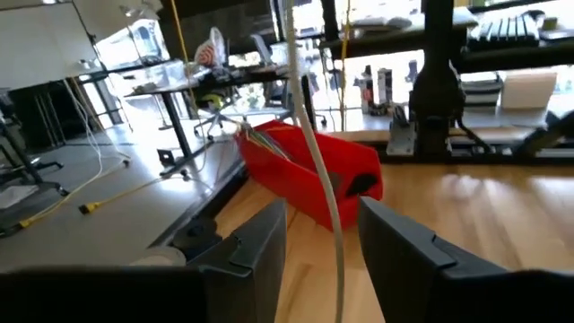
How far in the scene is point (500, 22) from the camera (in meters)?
0.92

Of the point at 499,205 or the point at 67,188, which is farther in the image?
the point at 67,188

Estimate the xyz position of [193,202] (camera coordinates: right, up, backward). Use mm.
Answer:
(-805, -316, -2413)

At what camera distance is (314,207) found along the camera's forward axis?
1.479 ft

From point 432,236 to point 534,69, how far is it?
0.91 meters

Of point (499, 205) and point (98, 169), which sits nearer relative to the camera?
point (499, 205)

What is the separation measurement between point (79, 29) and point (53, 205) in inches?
88.93

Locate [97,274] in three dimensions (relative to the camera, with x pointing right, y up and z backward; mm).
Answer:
(-24, -14, -36)

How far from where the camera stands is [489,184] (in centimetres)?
47.9

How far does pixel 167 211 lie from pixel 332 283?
2.27 m

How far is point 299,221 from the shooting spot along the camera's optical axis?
0.48 metres

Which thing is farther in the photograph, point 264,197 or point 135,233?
point 135,233

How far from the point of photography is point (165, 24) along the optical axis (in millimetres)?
3402

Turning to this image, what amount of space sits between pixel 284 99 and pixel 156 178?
61.82 inches

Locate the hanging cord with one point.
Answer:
(321,170)

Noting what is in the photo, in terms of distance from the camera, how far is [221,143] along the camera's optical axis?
359.3 cm

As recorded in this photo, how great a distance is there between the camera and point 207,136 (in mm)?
3501

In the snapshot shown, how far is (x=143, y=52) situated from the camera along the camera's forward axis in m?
3.56
